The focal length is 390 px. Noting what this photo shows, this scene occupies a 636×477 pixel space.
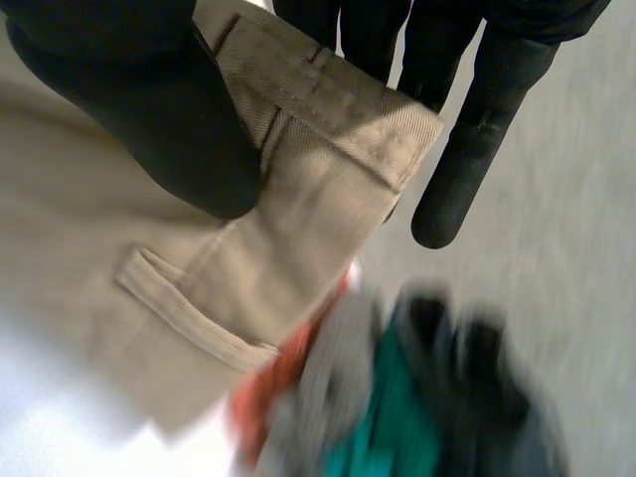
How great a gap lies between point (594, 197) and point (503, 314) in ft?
0.730

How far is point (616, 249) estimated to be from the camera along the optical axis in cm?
56.2

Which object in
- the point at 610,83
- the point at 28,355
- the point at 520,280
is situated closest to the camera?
the point at 28,355

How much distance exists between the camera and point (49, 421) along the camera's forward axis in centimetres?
18.3

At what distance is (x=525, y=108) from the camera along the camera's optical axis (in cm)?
55.1

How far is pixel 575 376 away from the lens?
62.9 cm

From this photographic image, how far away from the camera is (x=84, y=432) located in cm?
19.5

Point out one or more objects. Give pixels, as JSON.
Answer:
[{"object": "stiffer waistband", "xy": [328, 94]}]

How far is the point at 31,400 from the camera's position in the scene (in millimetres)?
178

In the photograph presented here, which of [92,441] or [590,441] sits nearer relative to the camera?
[92,441]

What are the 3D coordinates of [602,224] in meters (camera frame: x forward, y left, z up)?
(0.559, -0.415, 0.016)

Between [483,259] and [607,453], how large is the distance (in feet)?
1.276

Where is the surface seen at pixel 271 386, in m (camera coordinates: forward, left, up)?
(0.289, 0.032, -0.112)

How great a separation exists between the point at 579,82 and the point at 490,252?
26.5cm

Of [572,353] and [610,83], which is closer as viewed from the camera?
[610,83]

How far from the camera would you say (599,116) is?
0.526 m

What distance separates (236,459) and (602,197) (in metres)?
0.579

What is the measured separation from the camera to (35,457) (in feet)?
0.572
